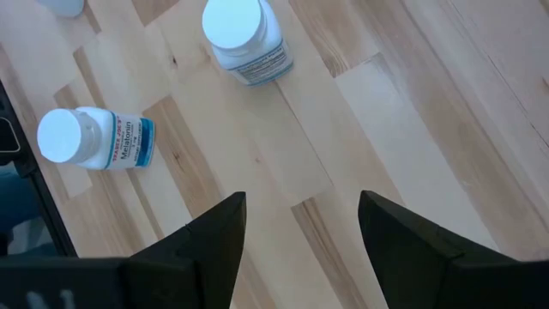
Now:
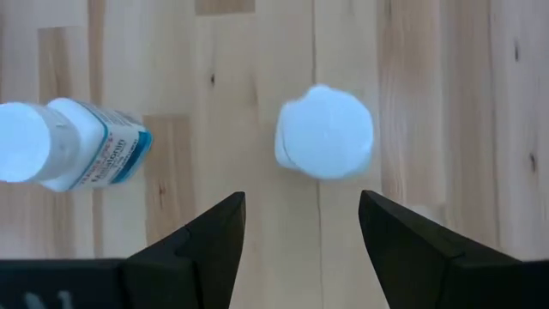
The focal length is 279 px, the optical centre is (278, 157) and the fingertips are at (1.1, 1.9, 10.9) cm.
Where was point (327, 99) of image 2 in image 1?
out of view
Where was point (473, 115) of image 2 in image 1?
out of view
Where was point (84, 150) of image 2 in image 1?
[104, 131]
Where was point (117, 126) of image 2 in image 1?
[121, 114]
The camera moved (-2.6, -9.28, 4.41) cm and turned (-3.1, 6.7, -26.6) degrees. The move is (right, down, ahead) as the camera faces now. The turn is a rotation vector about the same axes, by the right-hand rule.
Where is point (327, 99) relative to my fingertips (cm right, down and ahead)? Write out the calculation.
Match in image 1: out of view, so can't triangulate
Estimated depth ≈ 12.0 cm
Right of the camera = (x − centre x) × depth / focal length = (327 − 278) × 12.0 / 279 = 2.1 cm
Down from the camera = (y − centre y) × depth / focal length = (99 − 157) × 12.0 / 279 = -2.5 cm
From the fingertips = (right, down, depth) − fingertips = (2.1, -2.5, 12.0) − (1.1, 1.9, 10.9) = (1.0, -4.4, 1.1) cm
Between the fingers? no
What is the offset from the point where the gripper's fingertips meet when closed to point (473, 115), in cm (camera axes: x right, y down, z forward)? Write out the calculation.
Match in image 1: out of view, so can't triangulate
Estimated depth ≈ 19.3 cm
Right of the camera = (x − centre x) × depth / focal length = (473 − 278) × 19.3 / 279 = 13.5 cm
Down from the camera = (y − centre y) × depth / focal length = (115 − 157) × 19.3 / 279 = -2.9 cm
From the fingertips = (right, down, depth) − fingertips = (13.5, -2.9, 19.3) − (1.1, 1.9, 10.9) = (12.4, -4.8, 8.4) cm
Between the fingers? no
